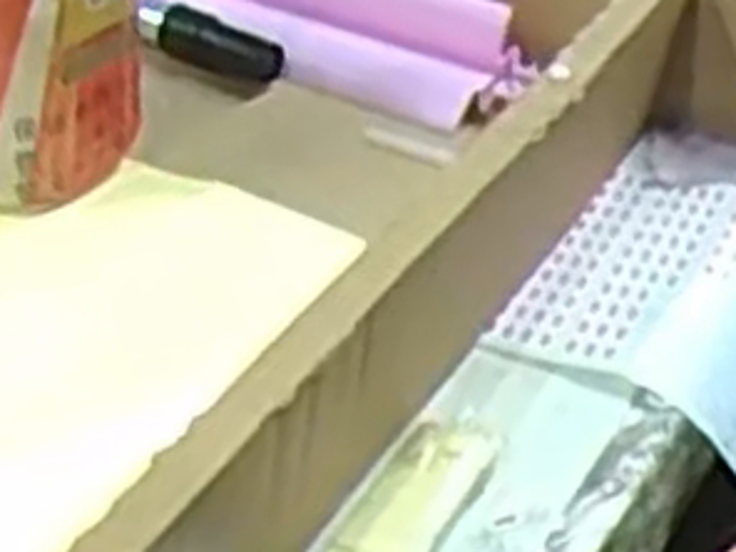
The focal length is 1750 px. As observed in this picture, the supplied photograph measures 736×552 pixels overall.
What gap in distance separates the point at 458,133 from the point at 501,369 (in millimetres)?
105

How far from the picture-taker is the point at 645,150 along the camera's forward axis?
53.8 centimetres

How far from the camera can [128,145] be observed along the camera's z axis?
1.579ft

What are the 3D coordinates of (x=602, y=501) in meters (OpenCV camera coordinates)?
(0.054, 0.052, 0.412)

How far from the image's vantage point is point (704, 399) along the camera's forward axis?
448 mm

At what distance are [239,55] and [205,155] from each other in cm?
4.8

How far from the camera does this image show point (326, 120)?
524mm

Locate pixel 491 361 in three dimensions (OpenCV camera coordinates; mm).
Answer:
(31, 22, 450)

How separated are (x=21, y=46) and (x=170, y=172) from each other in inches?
2.86

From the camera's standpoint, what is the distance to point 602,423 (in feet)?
1.427

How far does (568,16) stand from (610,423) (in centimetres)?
16.1

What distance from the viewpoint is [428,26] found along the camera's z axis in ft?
1.804

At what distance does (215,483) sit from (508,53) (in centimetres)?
25.9

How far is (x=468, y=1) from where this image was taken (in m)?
0.542

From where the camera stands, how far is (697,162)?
536 mm

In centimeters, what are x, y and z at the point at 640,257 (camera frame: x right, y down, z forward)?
(7.5, -0.5, 49.2)

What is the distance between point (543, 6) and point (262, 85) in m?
0.090

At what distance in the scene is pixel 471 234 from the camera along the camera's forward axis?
1.365ft
